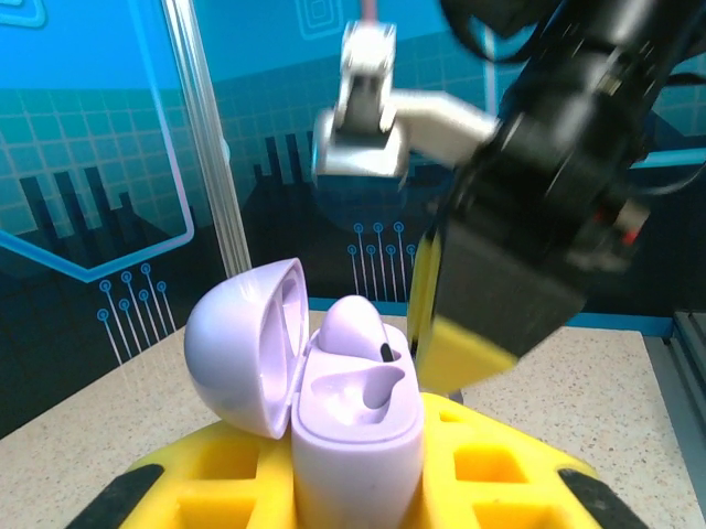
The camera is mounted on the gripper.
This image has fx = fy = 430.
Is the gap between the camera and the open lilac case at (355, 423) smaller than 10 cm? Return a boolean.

true

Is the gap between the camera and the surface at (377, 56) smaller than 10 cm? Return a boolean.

false

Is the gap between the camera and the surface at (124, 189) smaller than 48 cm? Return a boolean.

false

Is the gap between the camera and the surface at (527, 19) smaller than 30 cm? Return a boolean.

true

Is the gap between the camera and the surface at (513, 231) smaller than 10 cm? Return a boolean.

false

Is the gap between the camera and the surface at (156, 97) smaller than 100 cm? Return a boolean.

true

